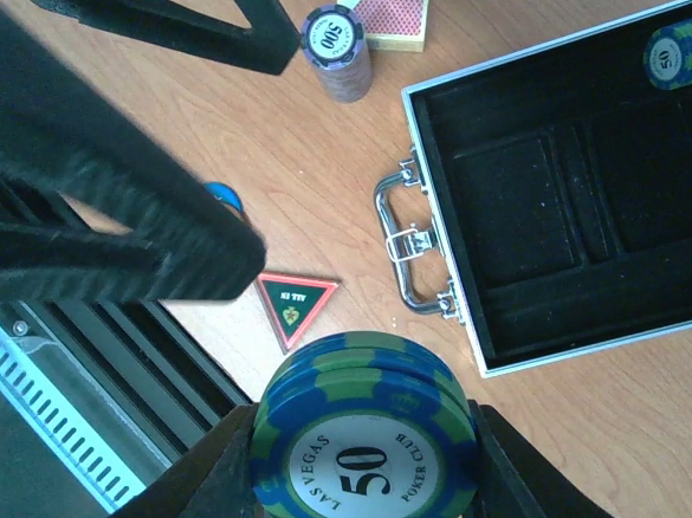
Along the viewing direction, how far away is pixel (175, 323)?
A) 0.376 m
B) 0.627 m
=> A
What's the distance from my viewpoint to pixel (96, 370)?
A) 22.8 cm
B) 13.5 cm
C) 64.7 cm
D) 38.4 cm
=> D
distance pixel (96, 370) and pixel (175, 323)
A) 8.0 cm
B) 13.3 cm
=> A
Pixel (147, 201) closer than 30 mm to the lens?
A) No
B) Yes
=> A
